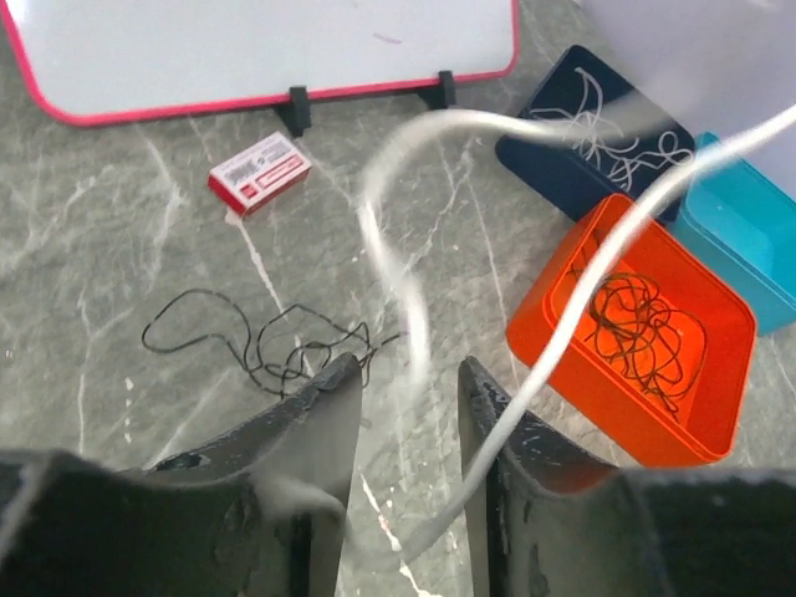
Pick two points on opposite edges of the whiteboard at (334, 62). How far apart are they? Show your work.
Actual size ~ 41.0 cm
Edge pixels: (19, 62), (514, 62)
Size in the image = 514 - 19 = 495 px
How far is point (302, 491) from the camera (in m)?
0.089
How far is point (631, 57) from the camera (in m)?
0.794
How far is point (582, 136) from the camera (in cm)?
58.1
